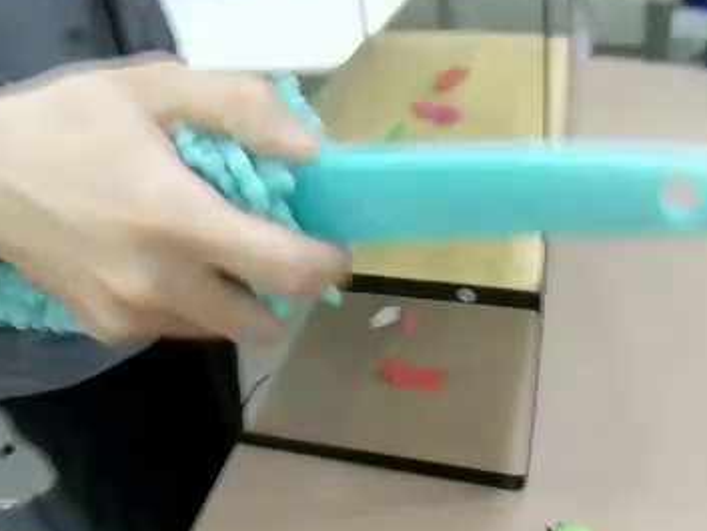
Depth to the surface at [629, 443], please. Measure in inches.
Roughly 18.3in.

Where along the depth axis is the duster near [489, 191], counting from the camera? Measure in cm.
Roughly 23.0cm.

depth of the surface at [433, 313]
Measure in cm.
Roughly 60.2cm.

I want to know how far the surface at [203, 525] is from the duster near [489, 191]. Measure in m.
Roughly 0.326m.

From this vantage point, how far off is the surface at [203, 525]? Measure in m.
Roughly 0.449m.

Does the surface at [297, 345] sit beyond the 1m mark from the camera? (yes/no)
No.

